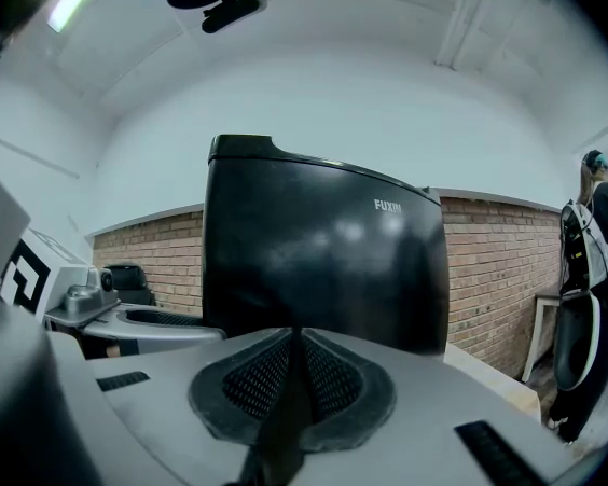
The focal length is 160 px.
Checking the spot at [381, 151] against the spot at [235, 181], the one with less depth is the spot at [235, 181].
The direct distance between the spot at [256, 130] and the spot at [235, 181] works out to 88.5 cm.
The camera sees the spot at [175, 261] at a depth of 88.0 cm.
Measured from the camera, the spot at [256, 130] is 78.2 cm away.
Judging by eye, the spot at [285, 247] is 13.5 cm from the camera.
Between the spot at [437, 152] and the spot at [318, 260], the nearer to the camera turns out to be the spot at [318, 260].
